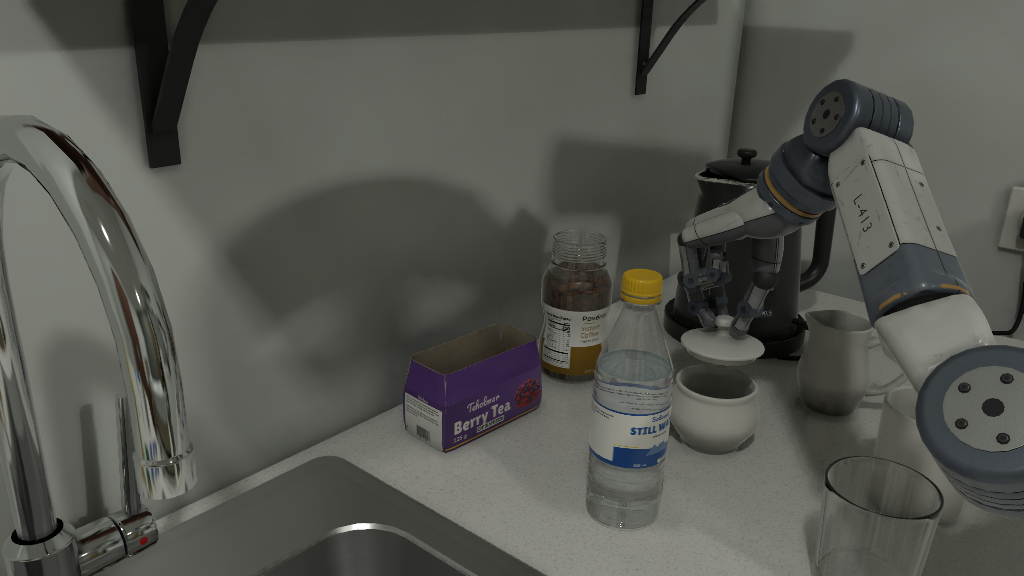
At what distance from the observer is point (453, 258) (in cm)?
88.9

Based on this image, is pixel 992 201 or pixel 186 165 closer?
pixel 186 165

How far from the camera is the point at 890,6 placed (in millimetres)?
1133

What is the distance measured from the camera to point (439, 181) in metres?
0.843

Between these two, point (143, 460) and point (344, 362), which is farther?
point (344, 362)

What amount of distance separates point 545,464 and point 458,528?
0.130 m

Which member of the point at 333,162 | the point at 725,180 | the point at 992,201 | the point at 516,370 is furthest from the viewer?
the point at 992,201

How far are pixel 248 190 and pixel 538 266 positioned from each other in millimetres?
424

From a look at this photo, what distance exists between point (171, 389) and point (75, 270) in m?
0.285

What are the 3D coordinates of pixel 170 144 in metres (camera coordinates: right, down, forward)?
(-0.251, -0.106, 0.608)

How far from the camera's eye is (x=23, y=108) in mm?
532

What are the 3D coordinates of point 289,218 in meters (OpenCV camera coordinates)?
(-0.192, -0.060, 0.712)

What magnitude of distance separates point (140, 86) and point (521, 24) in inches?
16.80

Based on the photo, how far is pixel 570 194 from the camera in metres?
1.029

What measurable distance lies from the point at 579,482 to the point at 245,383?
0.310 meters

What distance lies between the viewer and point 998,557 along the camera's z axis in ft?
2.197

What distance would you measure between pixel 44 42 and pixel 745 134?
103.4 centimetres

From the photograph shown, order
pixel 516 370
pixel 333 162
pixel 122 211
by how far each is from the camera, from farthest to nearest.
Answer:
1. pixel 516 370
2. pixel 333 162
3. pixel 122 211

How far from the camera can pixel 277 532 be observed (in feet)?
2.194

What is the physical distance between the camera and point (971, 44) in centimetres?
108.2

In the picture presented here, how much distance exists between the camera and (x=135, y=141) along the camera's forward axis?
0.593 metres

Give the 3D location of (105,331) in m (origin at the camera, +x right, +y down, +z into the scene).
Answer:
(-0.300, 0.032, 0.611)

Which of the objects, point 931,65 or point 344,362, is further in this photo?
point 931,65
